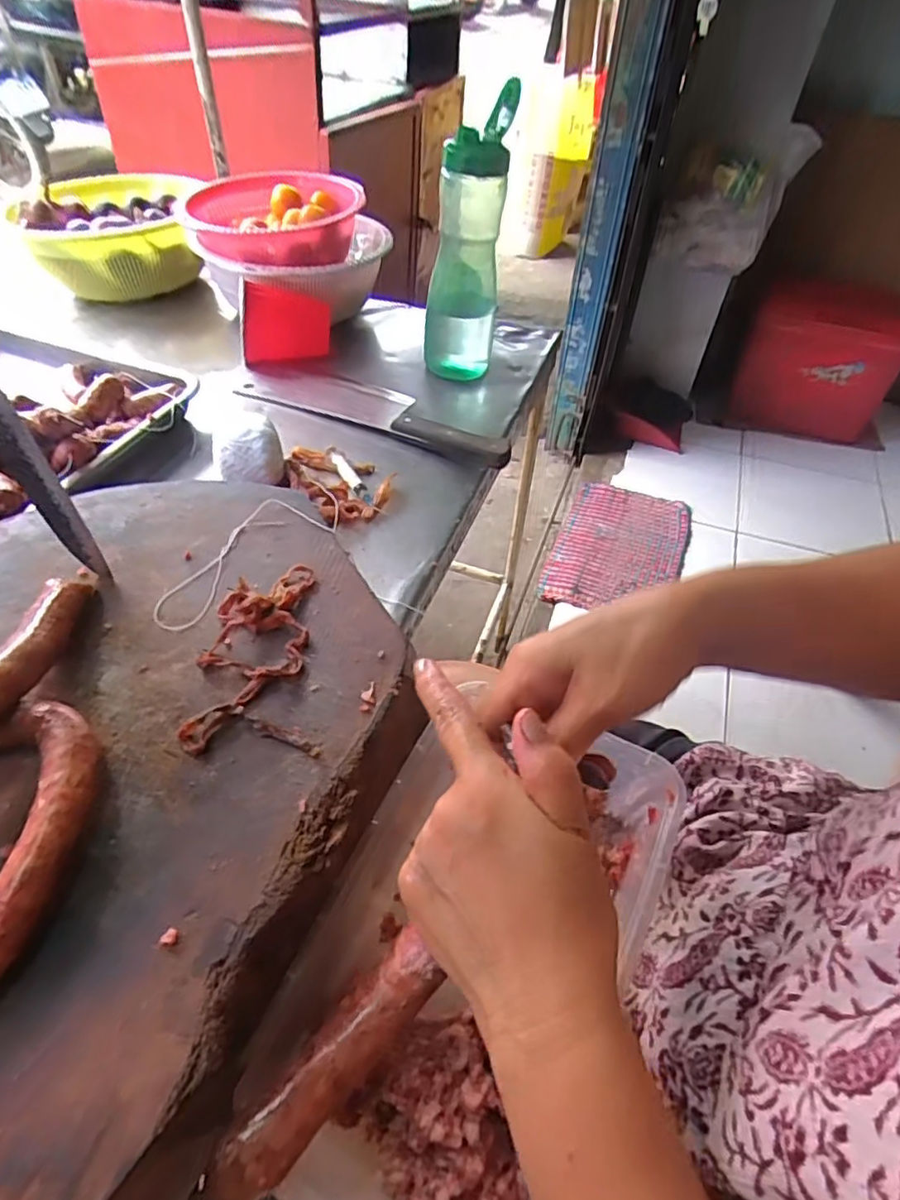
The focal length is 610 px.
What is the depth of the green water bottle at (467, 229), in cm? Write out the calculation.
Edge pixels: (505, 83), (470, 382)
Physical span ~ 35.4 cm
Span in pixels = sqrt((505 - 470)**2 + (382 - 83)**2) = 301 px
Distance from the camera = focal length * physical span / span in pixels = 610 * 35.4 / 301 = 71.7 cm
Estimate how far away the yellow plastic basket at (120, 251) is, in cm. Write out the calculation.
Edge pixels: (6, 220), (180, 220)
Physical span ~ 25.4 cm
Span in pixels = 180 - 6 = 174 px
Distance from the camera = focal length * physical span / span in pixels = 610 * 25.4 / 174 = 89.0 cm
